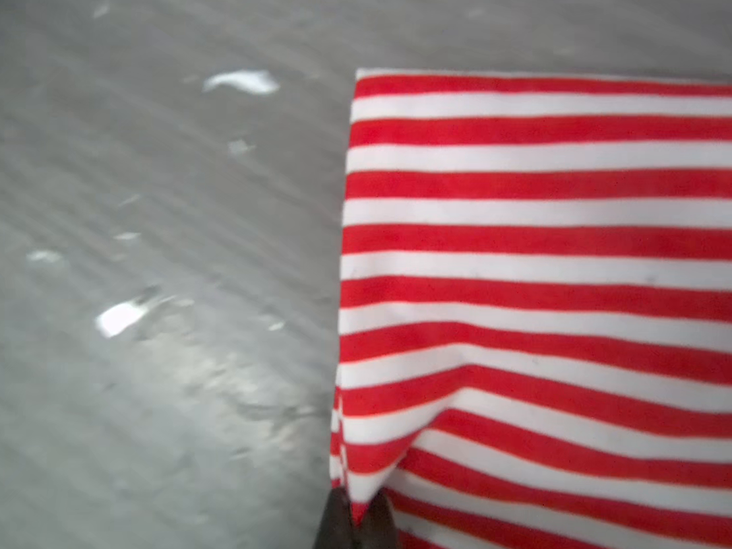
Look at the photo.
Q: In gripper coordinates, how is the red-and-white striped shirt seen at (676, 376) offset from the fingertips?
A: 6.0 centimeters to the right, 3.1 centimeters up and 0.3 centimeters forward
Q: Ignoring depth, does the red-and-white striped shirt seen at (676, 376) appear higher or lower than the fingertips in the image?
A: higher
